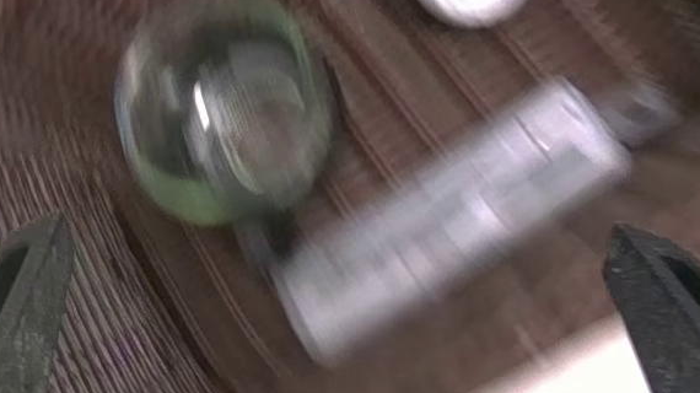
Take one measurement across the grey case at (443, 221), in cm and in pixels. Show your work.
Real span ≈ 14.0 cm
Opposite edges: (288, 320), (606, 119)
Span in the image = √((606 - 288)² + (320 - 119)²) = 376 px
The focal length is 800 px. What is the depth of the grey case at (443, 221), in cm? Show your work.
Depth = focal length · real span / span in the image = 800 · 14.0 / 376 = 29.8 cm
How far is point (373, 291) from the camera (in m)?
0.305
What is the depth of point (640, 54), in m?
0.275
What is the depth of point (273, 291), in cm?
32.8
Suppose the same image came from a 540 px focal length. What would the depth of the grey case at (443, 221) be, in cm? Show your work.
Depth = focal length · real span / span in the image = 540 · 14.0 / 376 = 20.1 cm
